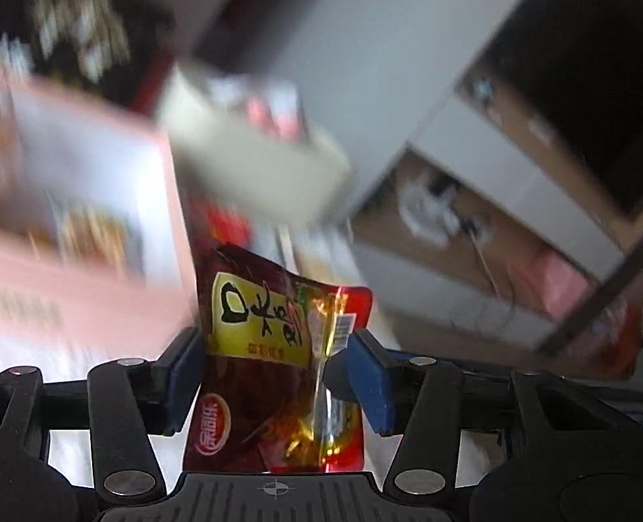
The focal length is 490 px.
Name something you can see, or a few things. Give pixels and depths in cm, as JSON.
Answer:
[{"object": "open pink box", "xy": [23, 208], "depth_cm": 31.5}, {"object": "black patterned bag", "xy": [28, 24], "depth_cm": 33.5}, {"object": "beige bin", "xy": [253, 156], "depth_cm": 48.5}]

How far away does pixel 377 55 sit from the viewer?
44.27 inches

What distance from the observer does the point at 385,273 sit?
5.475 feet

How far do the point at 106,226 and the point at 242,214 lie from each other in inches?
7.47

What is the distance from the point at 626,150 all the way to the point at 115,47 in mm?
2125

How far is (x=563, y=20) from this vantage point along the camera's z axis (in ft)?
4.430

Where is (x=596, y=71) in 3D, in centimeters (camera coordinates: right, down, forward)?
(103.4, -66.8, 152.3)

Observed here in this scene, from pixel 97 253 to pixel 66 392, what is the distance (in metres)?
0.265

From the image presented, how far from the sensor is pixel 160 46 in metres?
0.408

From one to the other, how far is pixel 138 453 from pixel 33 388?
28mm

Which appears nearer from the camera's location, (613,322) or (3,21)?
(3,21)

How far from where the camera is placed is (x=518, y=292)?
7.603 feet

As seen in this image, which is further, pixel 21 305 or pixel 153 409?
pixel 21 305

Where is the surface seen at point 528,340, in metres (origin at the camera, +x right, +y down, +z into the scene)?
(1.077, 0.425, 2.398)

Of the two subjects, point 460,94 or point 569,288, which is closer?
point 460,94

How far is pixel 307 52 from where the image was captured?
3.502 ft

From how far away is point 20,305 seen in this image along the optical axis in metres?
0.237

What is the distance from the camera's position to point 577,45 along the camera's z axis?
143.1 centimetres
